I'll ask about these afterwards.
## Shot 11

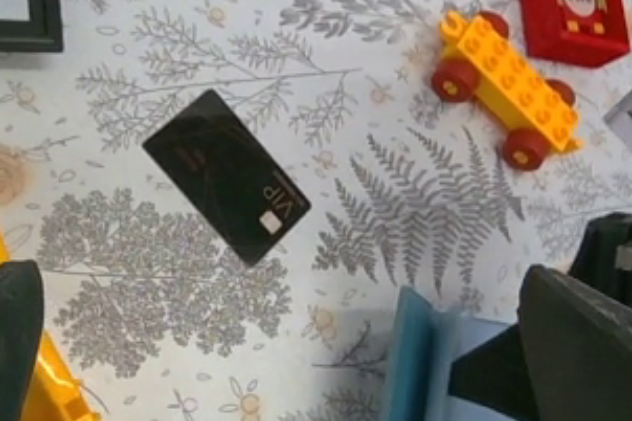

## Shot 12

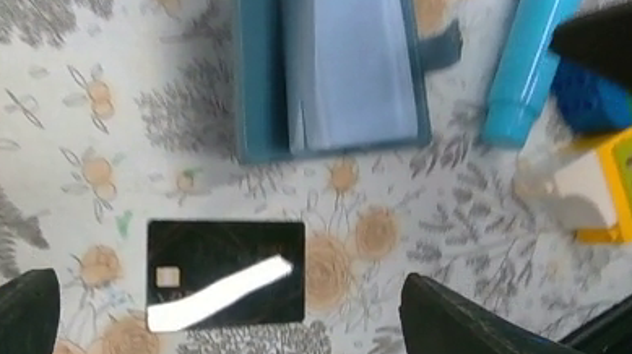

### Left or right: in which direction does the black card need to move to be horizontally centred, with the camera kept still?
Right

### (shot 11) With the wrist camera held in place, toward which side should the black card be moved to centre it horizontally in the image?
Right

